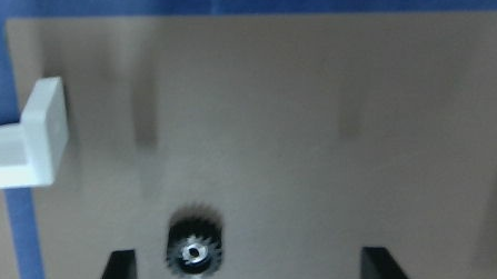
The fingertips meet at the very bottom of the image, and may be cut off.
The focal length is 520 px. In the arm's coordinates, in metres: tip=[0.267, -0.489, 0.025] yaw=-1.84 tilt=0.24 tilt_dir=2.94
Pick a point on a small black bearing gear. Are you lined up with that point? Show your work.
Small black bearing gear: at (194, 255)
Spot straight below the gripper: (239, 209)
Offset right in the image ≈ -0.017 m
Offset up in the image ≈ -0.016 m
Image right, in the arm's axes = (cos(yaw), sin(yaw)) = (cos(-1.84), sin(-1.84)) = (-0.266, -0.964)
Image up, in the arm's axes = (-sin(yaw), cos(yaw)) = (0.964, -0.266)
Move = offset right × image right + offset up × image up = -0.017 × (-0.266, -0.964) + (-0.016) × (0.964, -0.266) = (-0.011, 0.021) m
Target = tip + move = (0.267, -0.489) + (-0.011, 0.021) = (0.256, -0.468) m
Distance to move = √((-0.011)² + 0.021²) = 0.024 m
Lined up (within 0.02 m)? 0.024 ≥ 0.02, so no
